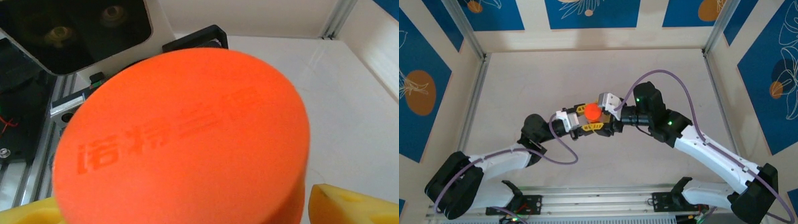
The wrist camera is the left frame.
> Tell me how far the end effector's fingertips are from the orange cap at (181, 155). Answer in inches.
Estimated at 1.6 in.
